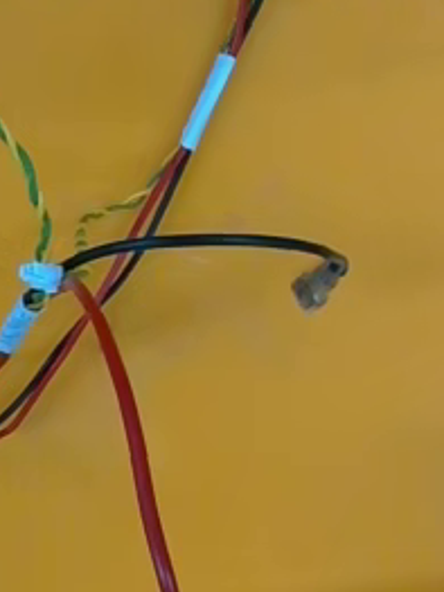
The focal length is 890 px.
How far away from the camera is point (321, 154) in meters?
0.23

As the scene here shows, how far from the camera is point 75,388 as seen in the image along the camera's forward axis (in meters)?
0.24

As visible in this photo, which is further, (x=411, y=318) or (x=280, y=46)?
(x=411, y=318)

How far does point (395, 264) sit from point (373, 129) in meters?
0.04

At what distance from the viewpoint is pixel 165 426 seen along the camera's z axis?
0.24 metres

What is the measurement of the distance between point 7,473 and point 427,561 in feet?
0.41

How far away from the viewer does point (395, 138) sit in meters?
0.23

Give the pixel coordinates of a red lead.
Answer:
(138, 462)

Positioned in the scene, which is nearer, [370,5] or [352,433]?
[370,5]

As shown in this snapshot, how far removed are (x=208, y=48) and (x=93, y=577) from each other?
151 mm

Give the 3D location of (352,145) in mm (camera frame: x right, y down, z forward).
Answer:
(32, -38, 226)

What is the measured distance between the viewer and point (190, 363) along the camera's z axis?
23.9 cm

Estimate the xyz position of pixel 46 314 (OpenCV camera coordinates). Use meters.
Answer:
(-0.046, 0.005, 0.231)

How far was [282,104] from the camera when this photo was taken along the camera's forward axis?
221 millimetres

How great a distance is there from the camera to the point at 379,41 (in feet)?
0.72

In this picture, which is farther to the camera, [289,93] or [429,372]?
[429,372]

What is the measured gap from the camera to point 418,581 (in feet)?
0.87

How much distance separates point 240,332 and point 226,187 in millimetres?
39
